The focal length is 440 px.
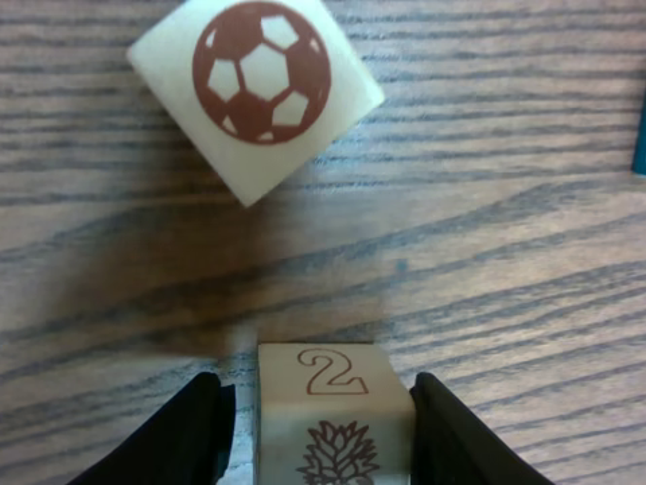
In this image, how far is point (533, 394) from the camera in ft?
0.407

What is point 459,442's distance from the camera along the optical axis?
6.7 cm

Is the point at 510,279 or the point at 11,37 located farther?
the point at 510,279

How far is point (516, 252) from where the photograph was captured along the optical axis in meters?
0.114

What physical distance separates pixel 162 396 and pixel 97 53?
80mm

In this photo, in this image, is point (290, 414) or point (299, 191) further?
point (299, 191)

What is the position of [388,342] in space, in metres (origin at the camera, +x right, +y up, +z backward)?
(0.017, -0.026, -0.113)

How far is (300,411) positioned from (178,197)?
5.3 cm

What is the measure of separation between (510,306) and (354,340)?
0.043 meters

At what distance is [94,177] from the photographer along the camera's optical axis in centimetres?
9.4

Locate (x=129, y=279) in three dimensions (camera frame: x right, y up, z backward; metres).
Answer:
(-0.045, -0.009, -0.100)

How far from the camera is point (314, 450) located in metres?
0.080

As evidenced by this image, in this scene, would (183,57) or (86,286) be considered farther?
(86,286)

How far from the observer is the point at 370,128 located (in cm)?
10.2

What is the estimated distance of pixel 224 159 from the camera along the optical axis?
70 mm

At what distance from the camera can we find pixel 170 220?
99 millimetres

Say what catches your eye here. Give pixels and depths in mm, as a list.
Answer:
- white football cube (257, 81): 67 mm

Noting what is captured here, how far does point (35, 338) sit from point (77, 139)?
0.047 m
